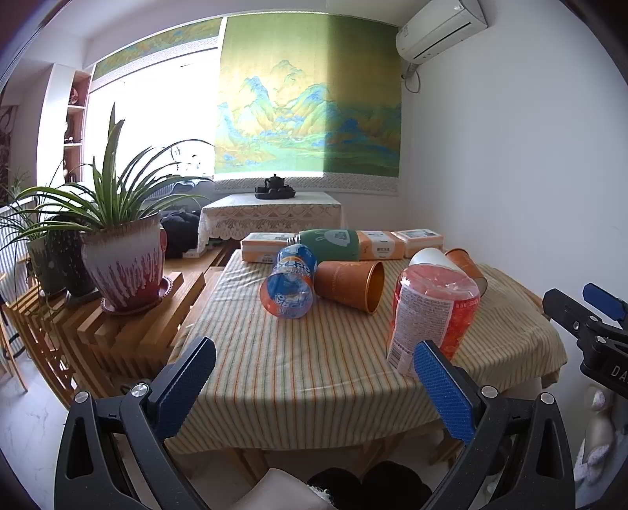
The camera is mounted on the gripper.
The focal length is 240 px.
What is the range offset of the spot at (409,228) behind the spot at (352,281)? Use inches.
62.1in.
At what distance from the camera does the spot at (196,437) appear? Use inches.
7.9in.
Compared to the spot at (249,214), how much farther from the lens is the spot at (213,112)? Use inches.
14.8in.
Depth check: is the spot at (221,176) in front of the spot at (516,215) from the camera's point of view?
No.
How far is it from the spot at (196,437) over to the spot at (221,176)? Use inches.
72.7in.
